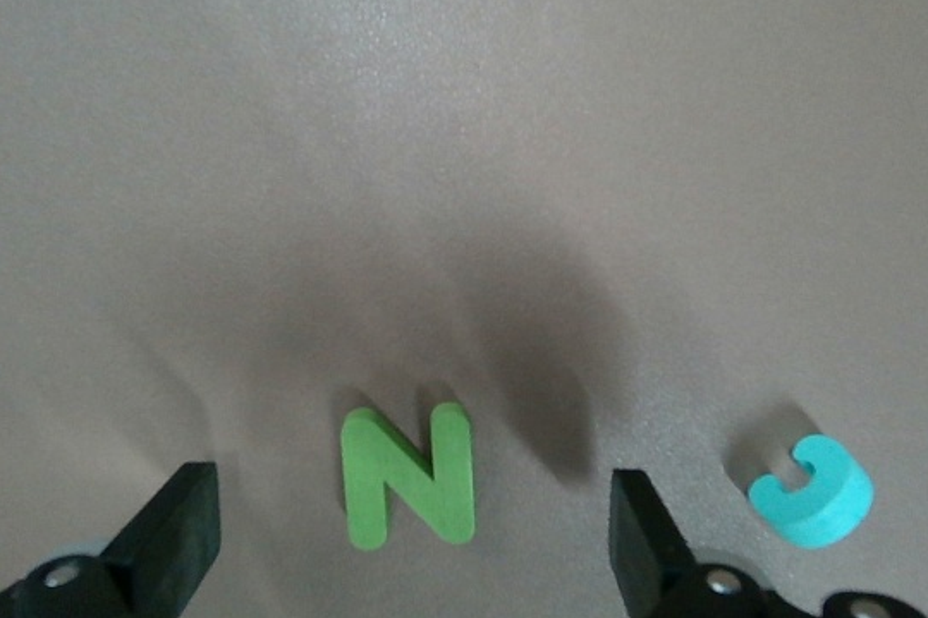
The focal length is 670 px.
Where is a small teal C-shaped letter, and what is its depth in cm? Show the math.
Position in the image: (812, 490)
Edges: (775, 530), (855, 460)
Span in the image = sqrt((855 - 775)**2 + (530 - 460)**2) = 106 px
Physical span ~ 2.4 cm
Distance = focal length * physical span / span in the image = 670 * 2.4 / 106 = 15.2 cm
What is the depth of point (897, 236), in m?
0.157
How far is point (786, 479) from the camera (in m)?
0.162
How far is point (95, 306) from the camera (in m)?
0.152
